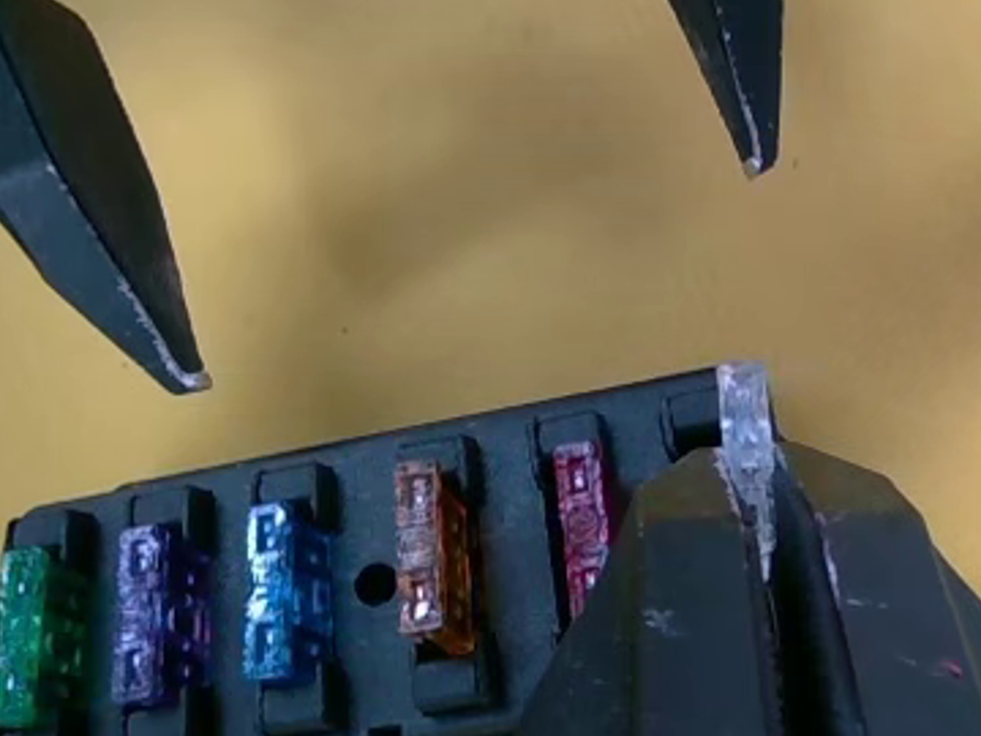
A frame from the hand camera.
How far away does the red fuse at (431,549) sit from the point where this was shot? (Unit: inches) 4.5
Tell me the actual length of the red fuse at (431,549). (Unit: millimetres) 20
